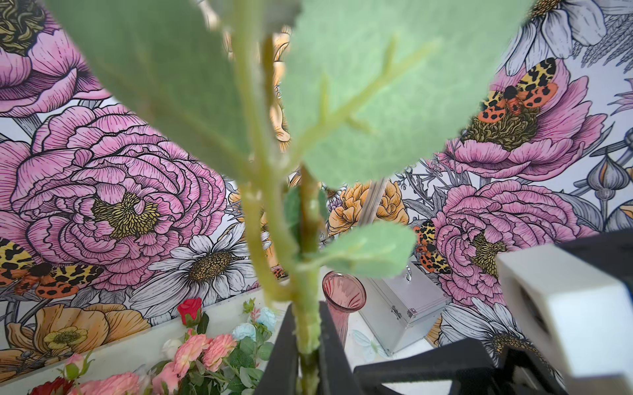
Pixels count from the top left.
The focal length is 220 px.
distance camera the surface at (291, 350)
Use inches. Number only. 2.7
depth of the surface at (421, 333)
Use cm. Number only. 64.2
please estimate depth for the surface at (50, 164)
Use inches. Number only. 13.1
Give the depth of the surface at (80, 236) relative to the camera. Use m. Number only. 0.393
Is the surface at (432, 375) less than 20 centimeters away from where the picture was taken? Yep.
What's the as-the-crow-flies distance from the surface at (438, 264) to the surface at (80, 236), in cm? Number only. 87.5
